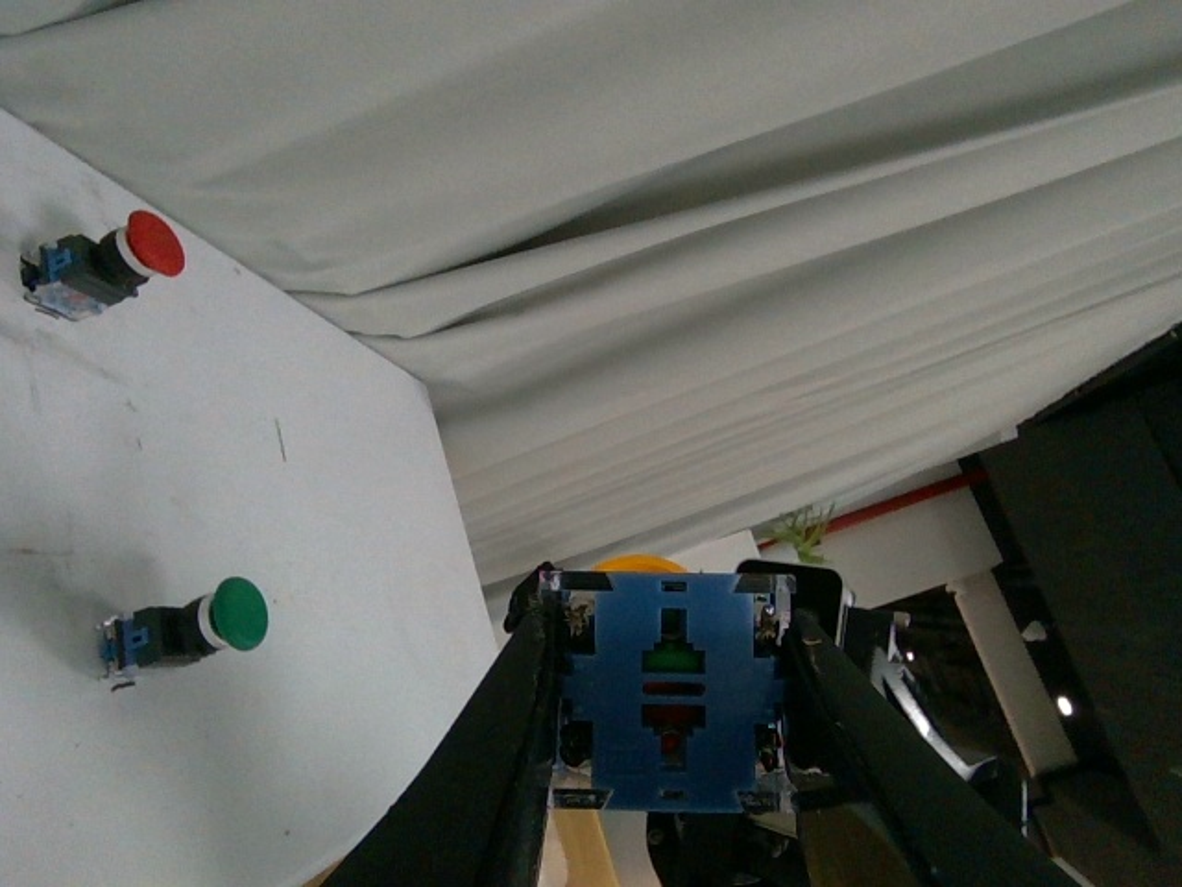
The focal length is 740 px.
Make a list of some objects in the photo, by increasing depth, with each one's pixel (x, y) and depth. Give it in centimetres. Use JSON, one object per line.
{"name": "green push button", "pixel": [239, 616], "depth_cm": 37.2}
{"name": "red push button", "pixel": [152, 243], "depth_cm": 40.5}
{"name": "white curtain", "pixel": [656, 274], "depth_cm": 78.3}

